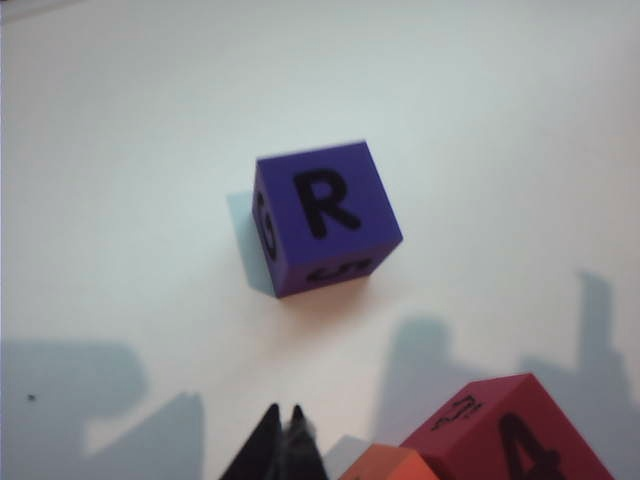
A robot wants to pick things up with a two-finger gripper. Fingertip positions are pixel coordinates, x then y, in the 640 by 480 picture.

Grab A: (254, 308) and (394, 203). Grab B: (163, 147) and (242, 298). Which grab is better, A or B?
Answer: A

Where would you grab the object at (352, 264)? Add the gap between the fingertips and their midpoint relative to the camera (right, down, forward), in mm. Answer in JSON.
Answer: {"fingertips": [[228, 207], [401, 249]], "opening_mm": 85, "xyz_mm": [-5, -6, 215]}

